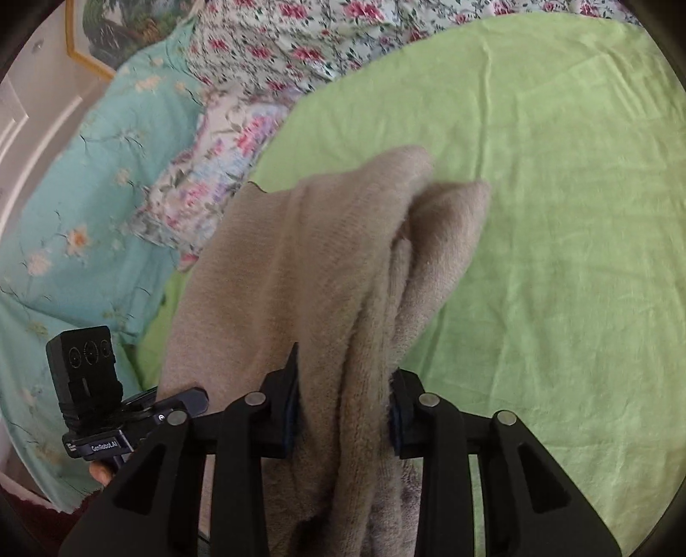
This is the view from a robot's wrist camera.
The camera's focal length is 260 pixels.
(1) So how far away from us is the surface at [238, 100] in this picture? I need it in mm.
Solution: About 460 mm.
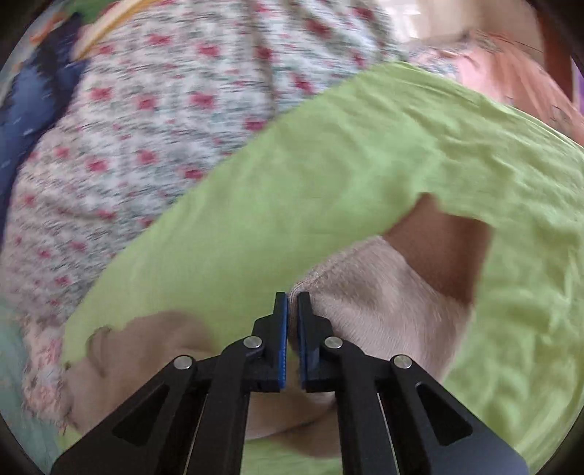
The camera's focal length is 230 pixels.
(2) So how far away from us is the surface at [396, 327] in this picture? I need it in mm.
Solution: About 116 mm.
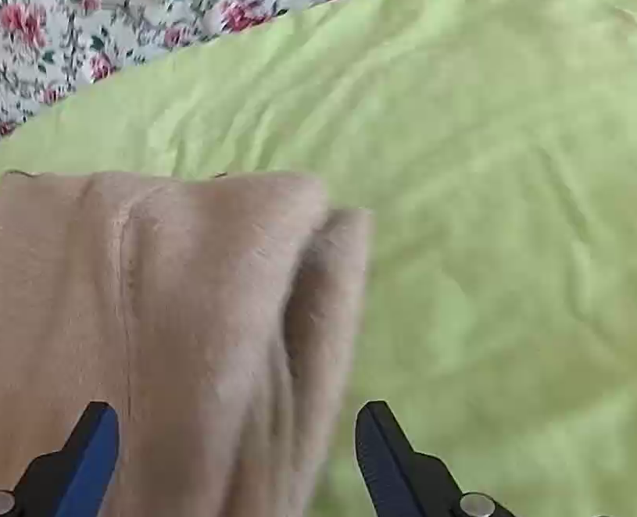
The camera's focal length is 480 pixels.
(3) So how far away from us is the surface at [262, 258] in this picture? I need it in mm.
Solution: About 162 mm.
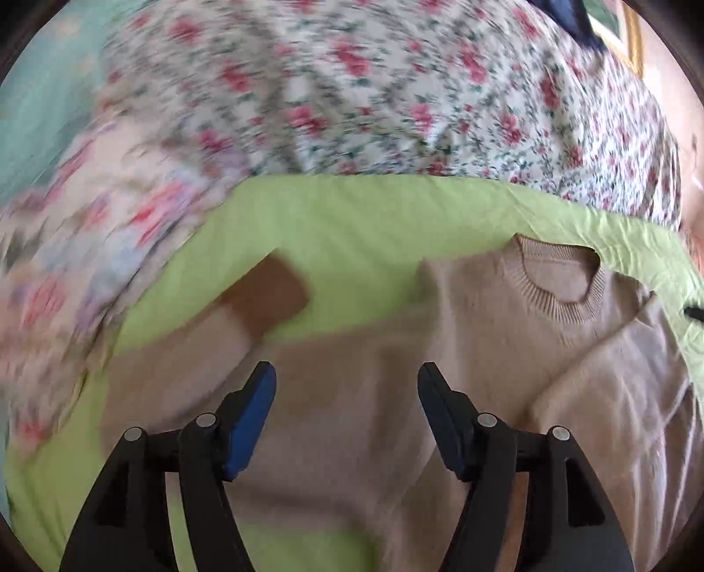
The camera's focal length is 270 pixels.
(4) So how far away from us is the surface at [133, 291] in this picture? I need it in mm.
Solution: About 216 mm.
